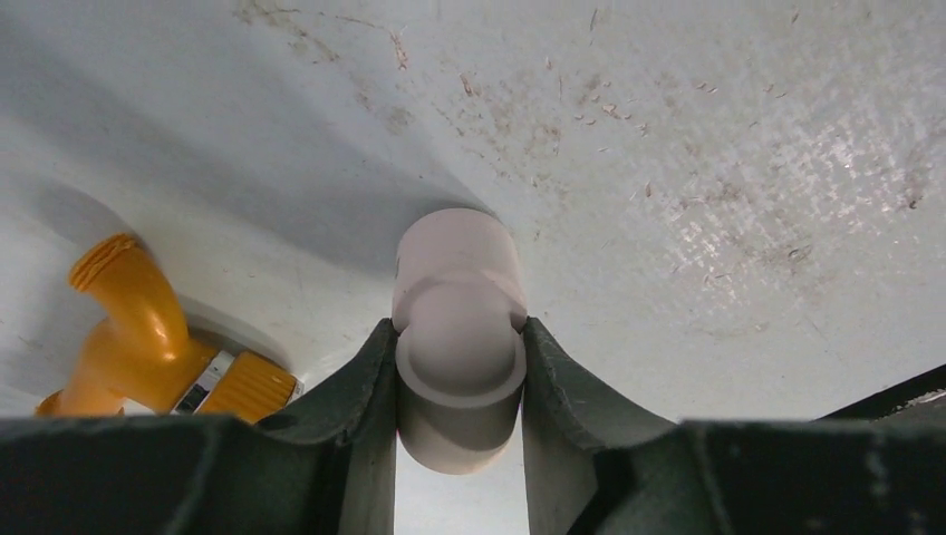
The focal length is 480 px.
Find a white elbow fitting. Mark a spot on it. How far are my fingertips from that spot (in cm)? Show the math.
Where the fingertips would meet: at (468, 326), depth ≈ 14.9 cm
White elbow fitting: at (457, 317), depth ≈ 11.4 cm
Forward = object depth − fingertip depth = 11.4 − 14.9 = -3.5 cm
Right of the fingertips ≈ -0.2 cm
Down from the fingertips ≈ -0.6 cm
Distance = √(forward² + right² + down²) = √((-3.5)² + (-0.2)² + (-0.6)²) = 3.6 cm
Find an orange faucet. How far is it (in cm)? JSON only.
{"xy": [146, 365], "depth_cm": 15.2}
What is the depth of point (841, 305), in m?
0.17
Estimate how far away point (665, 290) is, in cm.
16.8
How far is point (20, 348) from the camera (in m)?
0.18
